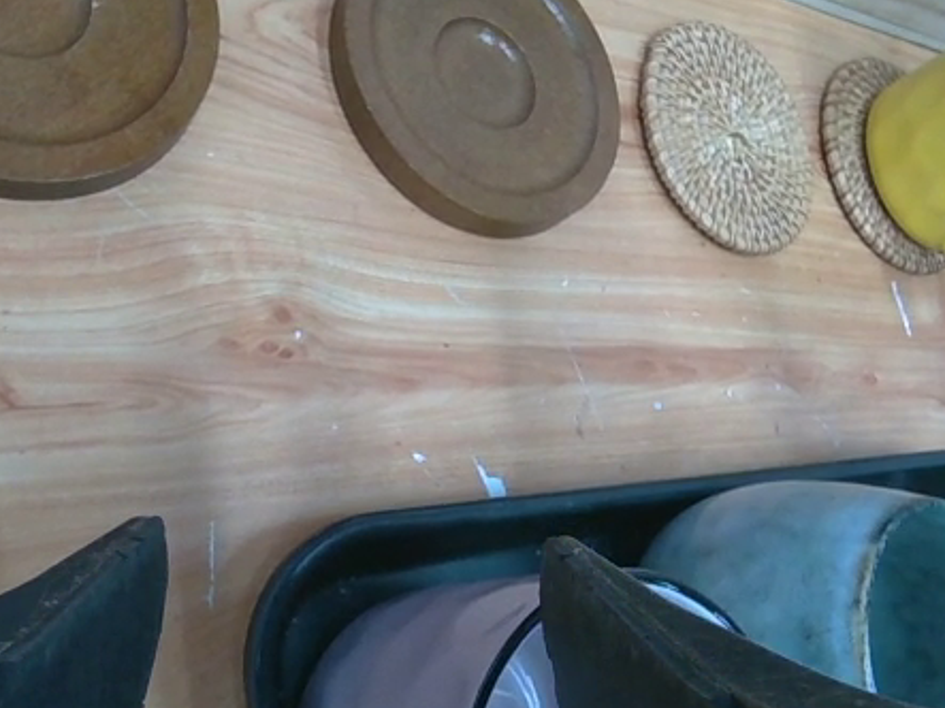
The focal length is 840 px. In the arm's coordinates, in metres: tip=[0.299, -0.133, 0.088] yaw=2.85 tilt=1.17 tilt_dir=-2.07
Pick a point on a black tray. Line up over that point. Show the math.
Black tray: pixel (367, 559)
Spot straight below the gripper: (221, 578)
Error right in the image ≈ 0.038 m
Error up in the image ≈ 0.007 m
Image right, in the arm's axes = (cos(yaw), sin(yaw)) = (cos(2.85), sin(2.85)) = (-0.958, 0.287)
Image up, in the arm's axes = (-sin(yaw), cos(yaw)) = (-0.287, -0.958)
Move = error right × image right + error up × image up = 0.038 × (-0.958, 0.287) + 0.007 × (-0.287, -0.958) = (-0.038, 0.004) m
Goal = tip + move = (0.299, -0.133) + (-0.038, 0.004) = (0.261, -0.129) m
Distance to move = √((-0.038)² + 0.004²) = 0.038 m
Lined up before moving (within 0.02 m)? 0.038 ≥ 0.02, so no
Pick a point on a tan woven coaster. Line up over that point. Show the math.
Tan woven coaster: pixel (722, 126)
Spot straight below the gripper: (221, 578)
Error right in the image ≈ 0.190 m
Error up in the image ≈ 0.190 m
Image right, in the arm's axes = (cos(yaw), sin(yaw)) = (cos(2.85), sin(2.85)) = (-0.958, 0.287)
Image up, in the arm's axes = (-sin(yaw), cos(yaw)) = (-0.287, -0.958)
Move = error right × image right + error up × image up = 0.190 × (-0.958, 0.287) + 0.190 × (-0.287, -0.958) = (-0.237, -0.127) m
Goal = tip + move = (0.299, -0.133) + (-0.237, -0.127) = (0.062, -0.260) m
Distance to move = √((-0.237)² + (-0.127)²) = 0.269 m
Lined up before moving (within 0.02 m)? 0.269 ≥ 0.02, so no
